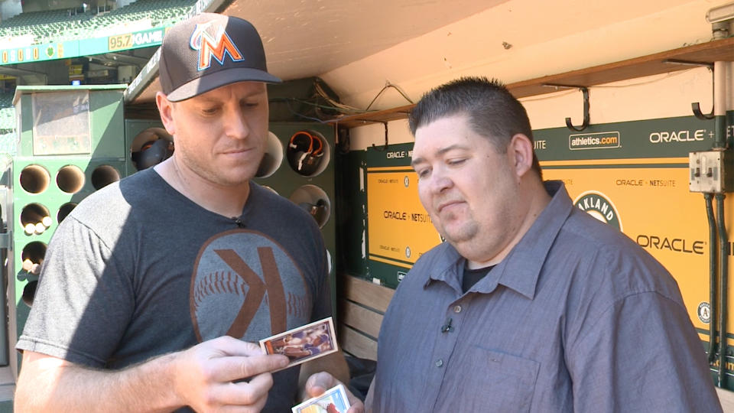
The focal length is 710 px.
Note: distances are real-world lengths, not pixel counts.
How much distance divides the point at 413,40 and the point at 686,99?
1.72 metres

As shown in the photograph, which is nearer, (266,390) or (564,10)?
(266,390)

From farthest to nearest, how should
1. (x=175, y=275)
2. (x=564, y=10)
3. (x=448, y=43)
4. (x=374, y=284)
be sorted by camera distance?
(x=374, y=284) → (x=448, y=43) → (x=564, y=10) → (x=175, y=275)

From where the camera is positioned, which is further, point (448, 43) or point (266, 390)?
point (448, 43)

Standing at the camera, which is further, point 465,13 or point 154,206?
point 465,13

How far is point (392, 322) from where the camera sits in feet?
6.42

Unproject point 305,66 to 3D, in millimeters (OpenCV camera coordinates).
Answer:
(-428, -970, 4926)

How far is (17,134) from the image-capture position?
16.3ft

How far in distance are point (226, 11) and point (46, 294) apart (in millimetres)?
1561

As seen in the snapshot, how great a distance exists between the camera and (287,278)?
1.93 m

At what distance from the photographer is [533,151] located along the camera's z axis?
1747mm

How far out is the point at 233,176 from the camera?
1801 millimetres

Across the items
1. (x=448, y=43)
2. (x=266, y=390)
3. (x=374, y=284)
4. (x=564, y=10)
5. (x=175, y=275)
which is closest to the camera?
(x=266, y=390)

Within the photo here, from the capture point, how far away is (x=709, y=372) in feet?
4.73

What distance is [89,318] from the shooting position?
162cm

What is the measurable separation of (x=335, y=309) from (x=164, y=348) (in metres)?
3.98

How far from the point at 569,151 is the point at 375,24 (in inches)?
45.2

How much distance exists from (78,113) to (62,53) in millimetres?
12474

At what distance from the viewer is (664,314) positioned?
4.53 feet

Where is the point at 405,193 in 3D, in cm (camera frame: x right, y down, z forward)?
(27, -9, 498)

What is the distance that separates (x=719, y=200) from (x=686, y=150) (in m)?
0.29

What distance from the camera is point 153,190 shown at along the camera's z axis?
6.05 ft

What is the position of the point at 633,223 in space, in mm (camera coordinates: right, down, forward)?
(1142, 74, 3037)
